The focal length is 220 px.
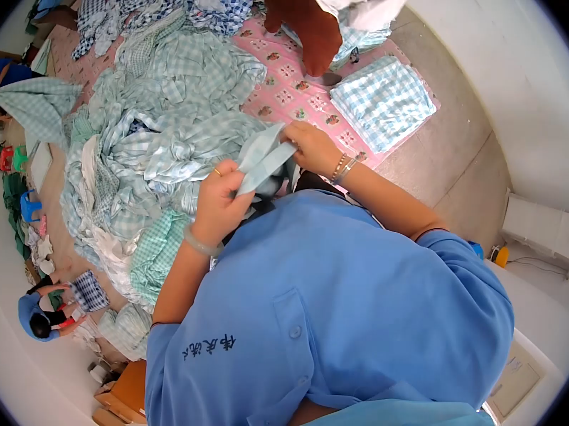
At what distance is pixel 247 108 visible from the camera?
4.010 ft

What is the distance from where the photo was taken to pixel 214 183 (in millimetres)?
259

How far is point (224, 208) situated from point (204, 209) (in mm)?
29

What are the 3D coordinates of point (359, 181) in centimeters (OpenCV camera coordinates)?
(12.5, -5.1, 34.5)

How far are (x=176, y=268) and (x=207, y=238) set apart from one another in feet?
0.258

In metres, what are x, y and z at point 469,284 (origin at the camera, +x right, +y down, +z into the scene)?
(0.168, 0.064, 0.136)

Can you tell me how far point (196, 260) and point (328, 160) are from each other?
0.259m

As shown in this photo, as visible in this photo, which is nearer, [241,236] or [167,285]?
[167,285]

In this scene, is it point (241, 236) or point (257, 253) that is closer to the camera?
point (257, 253)

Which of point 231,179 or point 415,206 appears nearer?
point 231,179

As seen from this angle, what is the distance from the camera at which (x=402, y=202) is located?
1.059 feet

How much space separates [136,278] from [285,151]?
1.070 metres

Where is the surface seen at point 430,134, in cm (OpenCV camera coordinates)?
(127.9, -67.8, 149.8)

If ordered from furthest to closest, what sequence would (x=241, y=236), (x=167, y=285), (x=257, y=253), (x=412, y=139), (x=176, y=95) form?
(x=412, y=139)
(x=176, y=95)
(x=241, y=236)
(x=167, y=285)
(x=257, y=253)

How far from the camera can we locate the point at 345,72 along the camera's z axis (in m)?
1.271

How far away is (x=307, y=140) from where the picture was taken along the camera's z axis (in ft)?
1.140

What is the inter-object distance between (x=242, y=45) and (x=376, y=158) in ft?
3.860

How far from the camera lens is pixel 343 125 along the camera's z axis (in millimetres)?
1258

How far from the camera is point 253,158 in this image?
0.313 metres

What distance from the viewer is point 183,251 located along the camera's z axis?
0.291m

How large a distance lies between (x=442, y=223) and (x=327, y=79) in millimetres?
1470

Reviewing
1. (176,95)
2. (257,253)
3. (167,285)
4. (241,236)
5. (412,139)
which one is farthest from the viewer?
(412,139)

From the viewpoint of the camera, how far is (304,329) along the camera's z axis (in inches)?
6.60
